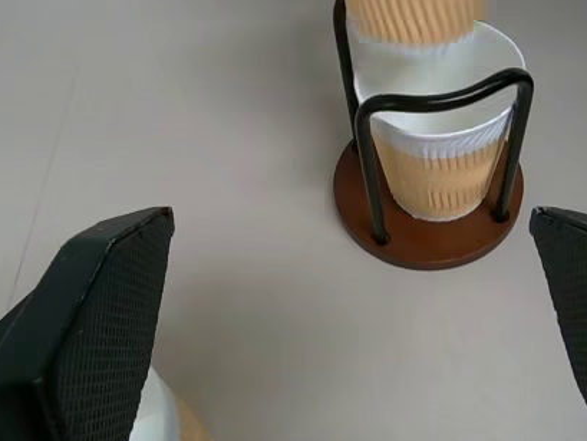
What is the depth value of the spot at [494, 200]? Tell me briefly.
It's about 29.3 cm away.
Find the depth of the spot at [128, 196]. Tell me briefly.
Roughly 35.0 cm.
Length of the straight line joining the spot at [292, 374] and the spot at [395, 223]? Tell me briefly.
Best guess: 9.3 cm.
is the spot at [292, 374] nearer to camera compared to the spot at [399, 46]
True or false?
false
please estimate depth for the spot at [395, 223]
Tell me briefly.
I'd say 29.8 cm.
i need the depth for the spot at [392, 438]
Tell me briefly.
26.0 cm or so.
